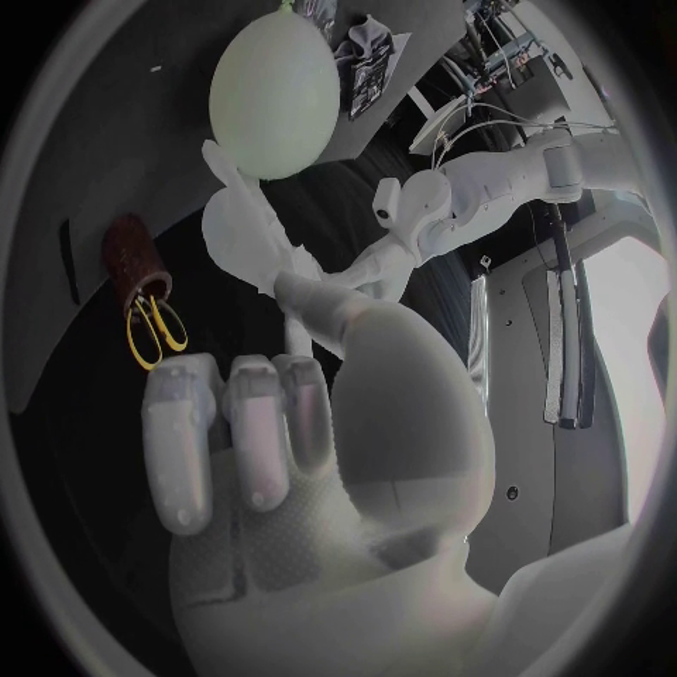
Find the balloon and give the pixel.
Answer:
(275, 92)

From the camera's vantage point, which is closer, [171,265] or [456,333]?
[171,265]

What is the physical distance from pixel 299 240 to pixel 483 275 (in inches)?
114.74

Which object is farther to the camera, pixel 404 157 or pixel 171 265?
pixel 404 157

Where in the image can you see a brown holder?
(129, 253)

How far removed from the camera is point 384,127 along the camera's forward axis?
1814mm

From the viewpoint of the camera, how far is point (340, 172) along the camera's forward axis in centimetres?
106.8

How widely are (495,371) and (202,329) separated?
2139 millimetres

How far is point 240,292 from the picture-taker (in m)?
0.576

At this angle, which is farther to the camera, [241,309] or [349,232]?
[349,232]

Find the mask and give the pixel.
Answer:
[247,233]

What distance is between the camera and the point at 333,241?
908 mm

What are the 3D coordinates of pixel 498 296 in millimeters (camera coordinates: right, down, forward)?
(2095, -417, 1844)

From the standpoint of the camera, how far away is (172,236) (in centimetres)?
42.8

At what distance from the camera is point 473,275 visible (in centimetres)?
242.2

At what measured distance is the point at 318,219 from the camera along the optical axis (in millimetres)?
877

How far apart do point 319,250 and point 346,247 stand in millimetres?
184

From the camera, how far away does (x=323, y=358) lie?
0.727m

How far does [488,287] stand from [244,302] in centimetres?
294.2

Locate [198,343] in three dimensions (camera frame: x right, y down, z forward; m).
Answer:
(-0.392, 0.013, 0.473)
